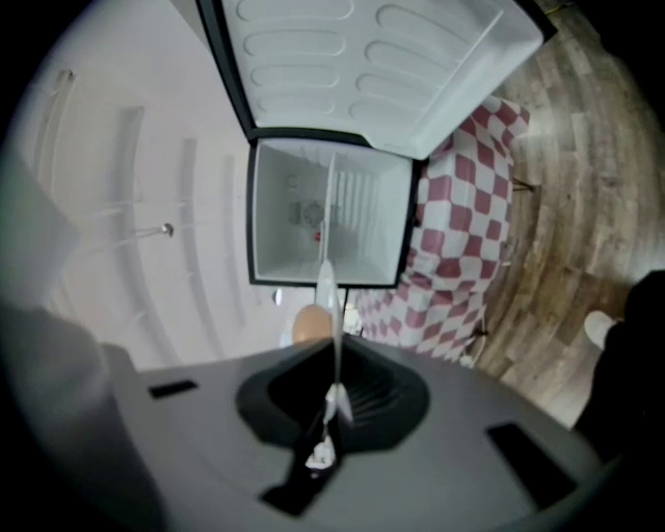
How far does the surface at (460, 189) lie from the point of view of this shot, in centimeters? about 30.1 centimeters
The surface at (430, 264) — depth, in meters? about 0.367 meters
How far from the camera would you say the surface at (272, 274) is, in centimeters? about 43.4 centimeters
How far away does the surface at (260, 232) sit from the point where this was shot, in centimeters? about 40.5 centimeters
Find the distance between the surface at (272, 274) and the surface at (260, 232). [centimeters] about 12.6 centimeters
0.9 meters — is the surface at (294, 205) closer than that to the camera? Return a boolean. true
